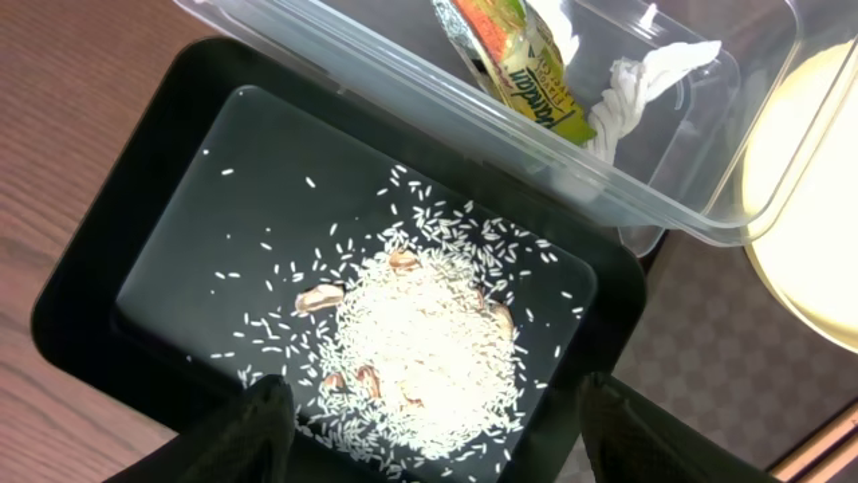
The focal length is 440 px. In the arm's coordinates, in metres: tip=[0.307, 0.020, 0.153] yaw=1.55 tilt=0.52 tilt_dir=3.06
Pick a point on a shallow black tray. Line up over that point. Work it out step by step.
Shallow black tray: at (117, 350)
Going straight down, the gripper lands at: (420, 317)
Offset right in the image ≈ -0.174 m
Offset up in the image ≈ -0.021 m
Image right, in the arm's axes = (cos(yaw), sin(yaw)) = (cos(1.55), sin(1.55)) = (0.021, 1.000)
Image up, in the arm's axes = (-sin(yaw), cos(yaw)) = (-1.000, 0.021)
Move = offset right * image right + offset up * image up = -0.174 * (0.021, 1.000) + (-0.021) * (-1.000, 0.021) = (0.017, -0.174) m
Target = tip + move = (0.307, 0.020) + (0.017, -0.174) = (0.324, -0.154) m
Length of the move = sqrt(0.017^2 + (-0.174)^2) = 0.175 m
Already lined up (within 0.02 m)? 0.175 >= 0.02, so no
